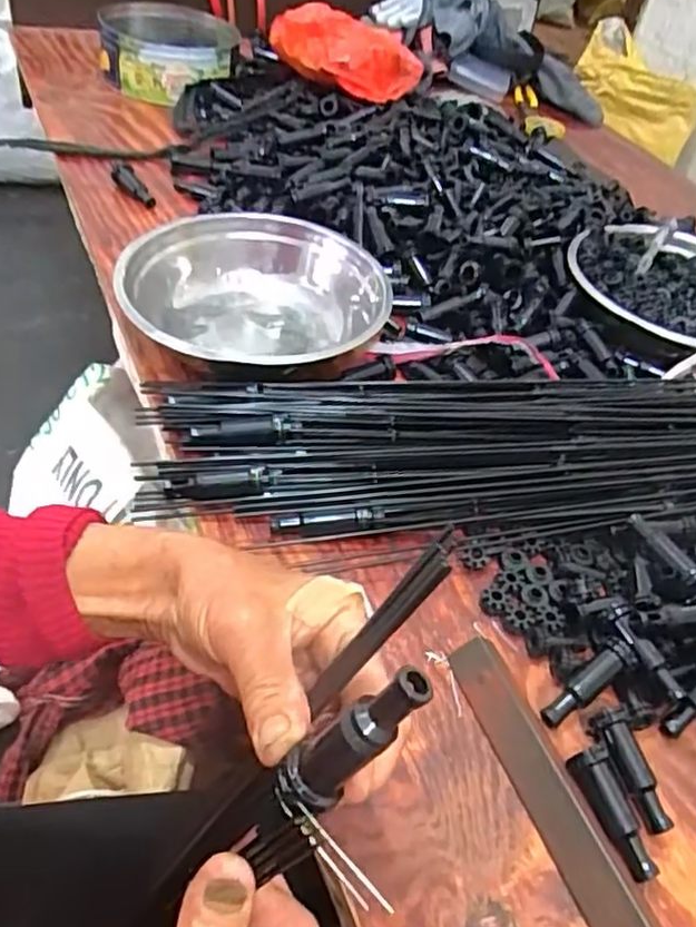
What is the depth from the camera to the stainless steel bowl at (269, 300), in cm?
61.9
